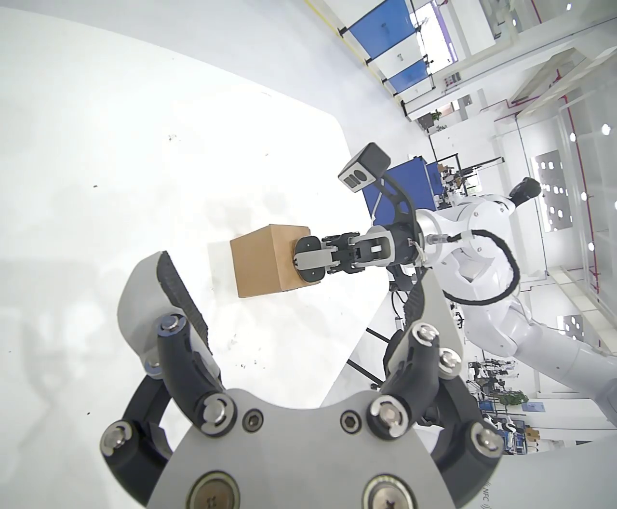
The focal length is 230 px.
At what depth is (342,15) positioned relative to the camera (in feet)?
10.887

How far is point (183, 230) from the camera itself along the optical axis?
27.0 cm

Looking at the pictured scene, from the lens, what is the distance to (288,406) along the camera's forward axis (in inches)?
13.39

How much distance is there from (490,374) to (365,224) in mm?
7879

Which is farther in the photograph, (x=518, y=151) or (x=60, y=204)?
(x=518, y=151)

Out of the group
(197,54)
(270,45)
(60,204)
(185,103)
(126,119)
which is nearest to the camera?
(60,204)

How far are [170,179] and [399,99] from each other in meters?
6.592

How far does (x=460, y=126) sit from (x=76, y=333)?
7.453 meters

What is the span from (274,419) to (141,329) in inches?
2.07

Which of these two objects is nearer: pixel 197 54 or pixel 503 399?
pixel 197 54

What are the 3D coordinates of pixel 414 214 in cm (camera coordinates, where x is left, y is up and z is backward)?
(-14.2, 5.8, -28.3)

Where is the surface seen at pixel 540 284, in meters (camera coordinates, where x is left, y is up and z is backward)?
(-5.184, -0.495, -4.646)

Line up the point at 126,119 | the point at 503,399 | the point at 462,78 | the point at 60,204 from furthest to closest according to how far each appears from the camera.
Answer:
1. the point at 503,399
2. the point at 462,78
3. the point at 126,119
4. the point at 60,204

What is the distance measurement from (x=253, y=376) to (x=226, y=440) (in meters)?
0.278

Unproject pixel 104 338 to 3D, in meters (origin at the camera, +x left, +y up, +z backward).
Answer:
(0.171, -0.067, -0.192)

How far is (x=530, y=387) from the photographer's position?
5198mm

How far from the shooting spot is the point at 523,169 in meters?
4.747

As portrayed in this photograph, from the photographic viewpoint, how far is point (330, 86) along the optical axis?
2886 millimetres

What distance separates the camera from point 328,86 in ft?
9.342

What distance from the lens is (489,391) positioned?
581.4cm

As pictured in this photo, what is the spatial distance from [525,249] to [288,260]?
21.999 ft

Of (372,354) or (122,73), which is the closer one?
(122,73)

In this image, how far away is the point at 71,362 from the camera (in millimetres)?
171
